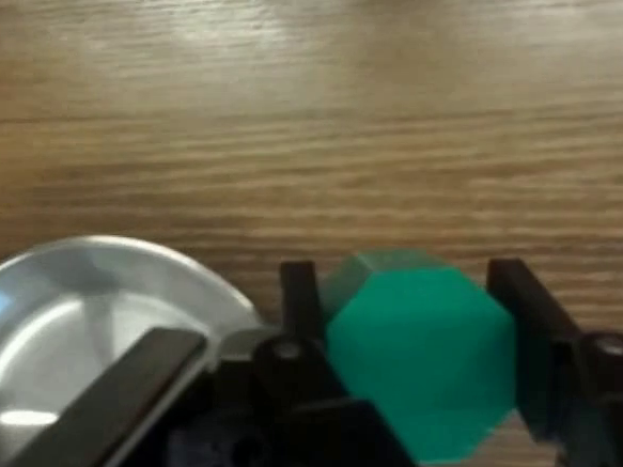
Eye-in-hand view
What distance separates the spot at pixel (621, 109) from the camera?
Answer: 26.3 centimetres
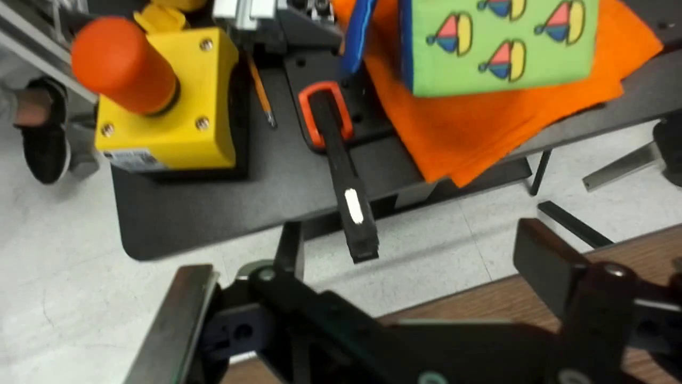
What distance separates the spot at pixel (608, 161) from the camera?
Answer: 95.9 centimetres
